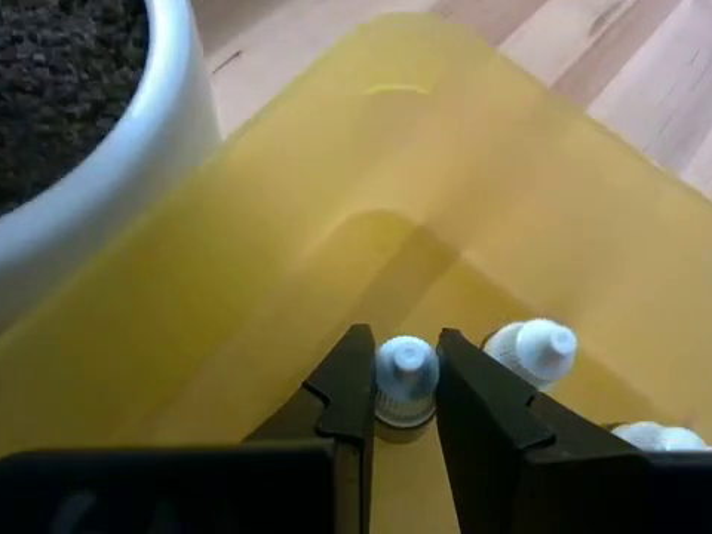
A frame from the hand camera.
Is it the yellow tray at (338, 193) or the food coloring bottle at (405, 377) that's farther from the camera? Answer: yellow tray
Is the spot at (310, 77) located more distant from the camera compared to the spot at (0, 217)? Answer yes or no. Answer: yes
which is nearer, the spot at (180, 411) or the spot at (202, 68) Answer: spot at (202, 68)
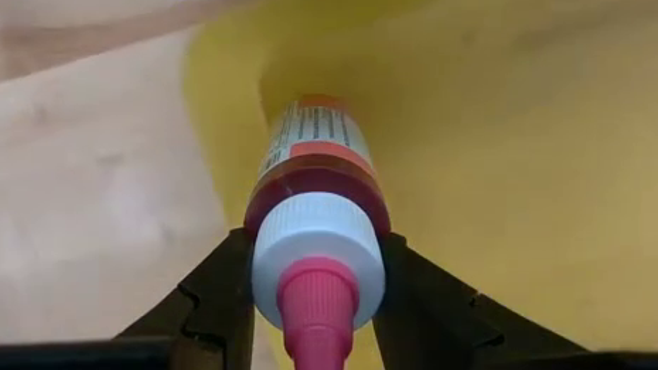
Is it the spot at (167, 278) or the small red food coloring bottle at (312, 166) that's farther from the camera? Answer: spot at (167, 278)
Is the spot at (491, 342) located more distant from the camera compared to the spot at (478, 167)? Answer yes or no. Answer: no
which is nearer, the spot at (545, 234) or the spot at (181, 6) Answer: spot at (181, 6)
